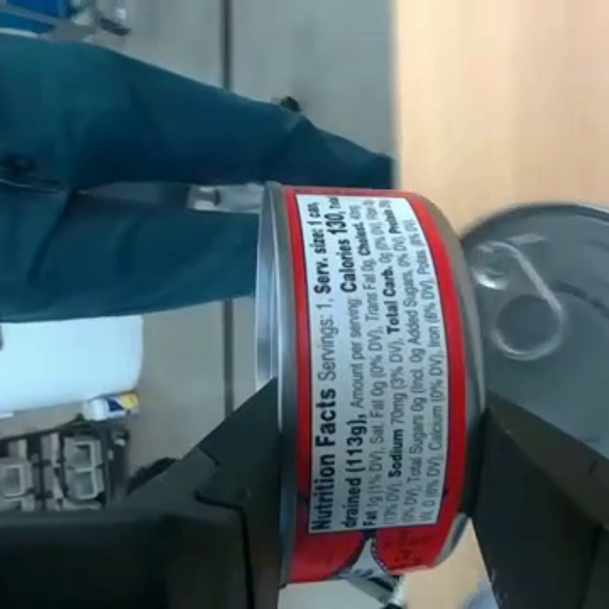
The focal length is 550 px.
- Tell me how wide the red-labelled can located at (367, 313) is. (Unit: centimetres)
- approximately 3.3 centimetres
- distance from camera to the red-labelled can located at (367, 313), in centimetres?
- approximately 8.7 centimetres
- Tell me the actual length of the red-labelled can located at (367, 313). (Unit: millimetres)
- approximately 69 millimetres
